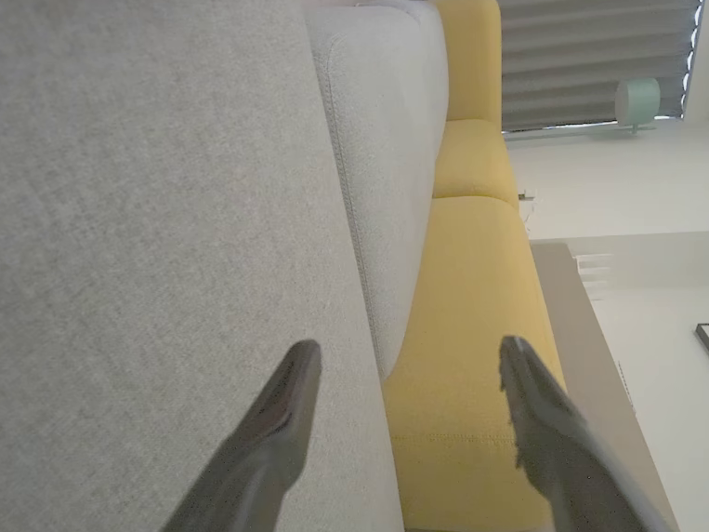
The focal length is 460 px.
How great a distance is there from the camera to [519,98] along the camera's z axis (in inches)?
140.26

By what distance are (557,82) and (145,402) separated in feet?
12.957

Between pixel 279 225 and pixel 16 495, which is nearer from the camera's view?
pixel 16 495

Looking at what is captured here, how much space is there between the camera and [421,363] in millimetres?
901

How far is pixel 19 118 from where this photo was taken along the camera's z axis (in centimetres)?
13.0

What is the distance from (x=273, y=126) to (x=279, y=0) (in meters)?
0.098

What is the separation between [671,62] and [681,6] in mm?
360

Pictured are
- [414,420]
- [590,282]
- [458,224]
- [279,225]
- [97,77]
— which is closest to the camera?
[97,77]

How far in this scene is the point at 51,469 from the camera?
0.427 feet

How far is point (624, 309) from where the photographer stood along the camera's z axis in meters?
1.865

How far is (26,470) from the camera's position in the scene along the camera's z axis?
0.407ft

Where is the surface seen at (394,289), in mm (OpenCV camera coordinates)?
(67, 40, 757)

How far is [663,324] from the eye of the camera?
1.728 metres

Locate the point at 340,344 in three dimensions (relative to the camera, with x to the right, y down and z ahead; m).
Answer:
(-0.011, 0.062, 0.356)

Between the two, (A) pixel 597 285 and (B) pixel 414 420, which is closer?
(B) pixel 414 420

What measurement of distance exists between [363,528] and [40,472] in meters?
0.321

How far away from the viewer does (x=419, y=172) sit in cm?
100.1

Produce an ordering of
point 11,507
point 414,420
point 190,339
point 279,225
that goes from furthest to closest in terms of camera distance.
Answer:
point 414,420, point 279,225, point 190,339, point 11,507

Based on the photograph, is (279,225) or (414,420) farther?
(414,420)

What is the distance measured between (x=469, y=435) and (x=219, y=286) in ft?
2.169

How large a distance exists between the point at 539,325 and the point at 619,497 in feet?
3.336

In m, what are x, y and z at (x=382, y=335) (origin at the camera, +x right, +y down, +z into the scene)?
(0.046, 0.113, 0.736)

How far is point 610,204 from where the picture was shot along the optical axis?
2.184m
